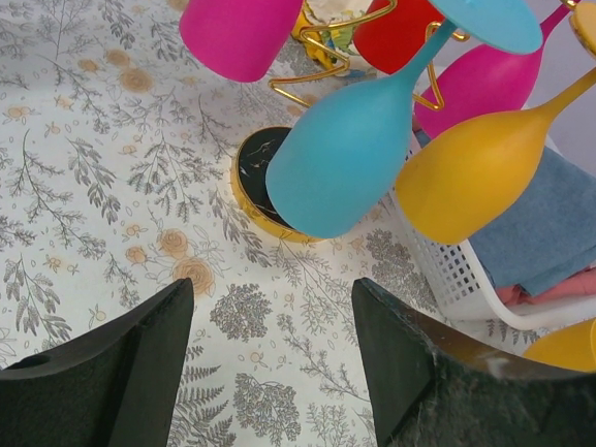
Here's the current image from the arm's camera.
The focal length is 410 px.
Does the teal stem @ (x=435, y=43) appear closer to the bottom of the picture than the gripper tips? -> No.
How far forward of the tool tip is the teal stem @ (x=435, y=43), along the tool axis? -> About 5.0 inches, forward only.
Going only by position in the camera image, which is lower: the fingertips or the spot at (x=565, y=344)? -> The spot at (x=565, y=344) is lower in the camera image.
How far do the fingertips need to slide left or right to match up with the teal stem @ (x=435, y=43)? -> That's 3.3 inches to the right.
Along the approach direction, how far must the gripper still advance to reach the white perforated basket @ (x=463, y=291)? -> Roughly 5.7 inches.
